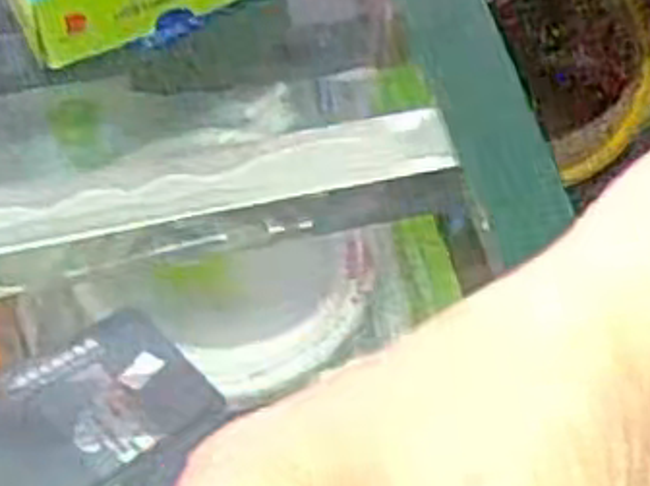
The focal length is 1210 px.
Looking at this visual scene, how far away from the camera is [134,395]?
0.568 m

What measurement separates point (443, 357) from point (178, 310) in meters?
0.476

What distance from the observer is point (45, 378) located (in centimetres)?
56.8

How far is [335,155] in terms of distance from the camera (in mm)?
450

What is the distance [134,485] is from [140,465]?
0.49 inches

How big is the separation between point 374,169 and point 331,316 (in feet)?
0.787

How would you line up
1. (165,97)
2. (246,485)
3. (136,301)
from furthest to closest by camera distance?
(165,97), (136,301), (246,485)

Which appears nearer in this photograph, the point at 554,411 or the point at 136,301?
the point at 554,411

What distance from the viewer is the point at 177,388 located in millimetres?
573

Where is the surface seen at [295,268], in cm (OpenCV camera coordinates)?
(-1.6, 1.4, 67.0)

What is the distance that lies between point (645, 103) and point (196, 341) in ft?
2.144

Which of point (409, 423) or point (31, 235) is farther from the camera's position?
point (31, 235)

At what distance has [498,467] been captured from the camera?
0.183m

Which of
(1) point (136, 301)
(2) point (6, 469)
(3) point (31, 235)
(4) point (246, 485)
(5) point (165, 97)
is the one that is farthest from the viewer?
(5) point (165, 97)

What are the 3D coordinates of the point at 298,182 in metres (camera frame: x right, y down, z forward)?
(-0.009, -0.022, 0.445)

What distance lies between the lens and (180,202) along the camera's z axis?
44.3 cm

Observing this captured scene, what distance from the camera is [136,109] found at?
29.93 inches

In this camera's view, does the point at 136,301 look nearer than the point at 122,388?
No

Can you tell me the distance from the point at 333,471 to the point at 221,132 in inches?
22.96

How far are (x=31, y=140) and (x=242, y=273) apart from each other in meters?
0.187

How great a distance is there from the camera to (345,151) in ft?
1.479

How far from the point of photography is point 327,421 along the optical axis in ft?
0.647

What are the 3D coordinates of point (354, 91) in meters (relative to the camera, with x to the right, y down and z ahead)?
(0.019, -0.097, 0.773)
